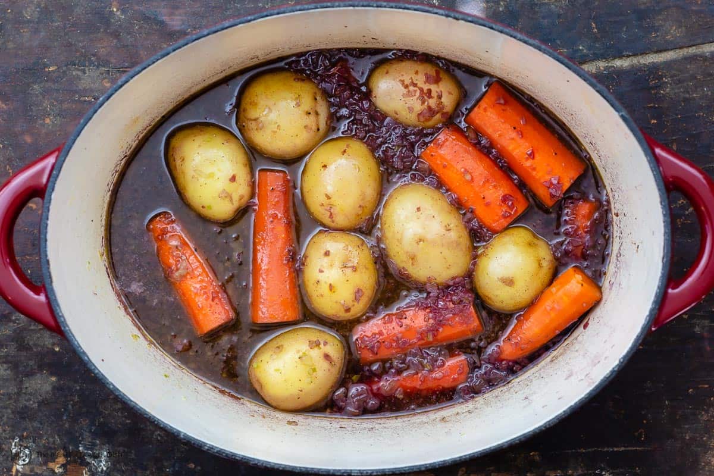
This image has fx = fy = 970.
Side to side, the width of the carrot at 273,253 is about 24 mm.
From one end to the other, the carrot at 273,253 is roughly 87 mm.
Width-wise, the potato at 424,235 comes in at 46 mm.
